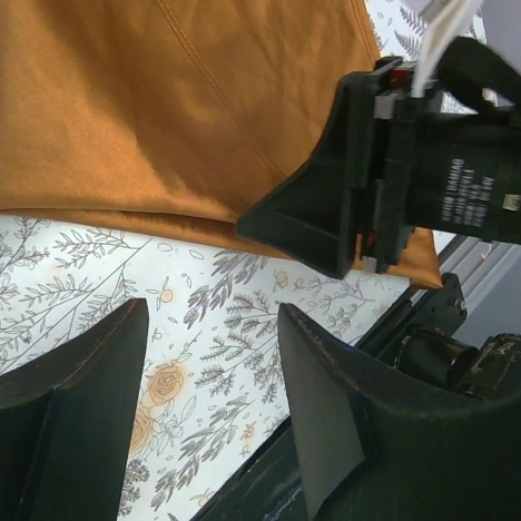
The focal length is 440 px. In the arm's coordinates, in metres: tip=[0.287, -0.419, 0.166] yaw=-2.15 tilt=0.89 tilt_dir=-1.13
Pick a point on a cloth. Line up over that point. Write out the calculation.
Cloth: pixel (150, 108)
Spot straight below the gripper: (89, 258)
Error right in the picture ≈ 0.036 m
Error up in the picture ≈ 0.089 m
Picture right, in the arm's axes = (cos(yaw), sin(yaw)) = (cos(-2.15), sin(-2.15)) = (-0.547, -0.837)
Picture up, in the arm's axes = (-sin(yaw), cos(yaw)) = (0.837, -0.547)
Move = error right × picture right + error up × picture up = 0.036 × (-0.547, -0.837) + 0.089 × (0.837, -0.547) = (0.055, -0.079) m
New position = tip + move = (0.287, -0.419) + (0.055, -0.079) = (0.342, -0.498) m
Distance to move = √(0.055² + (-0.079)²) = 0.096 m
Lined up before moving (within 0.02 m)? 0.096 ≥ 0.02, so no
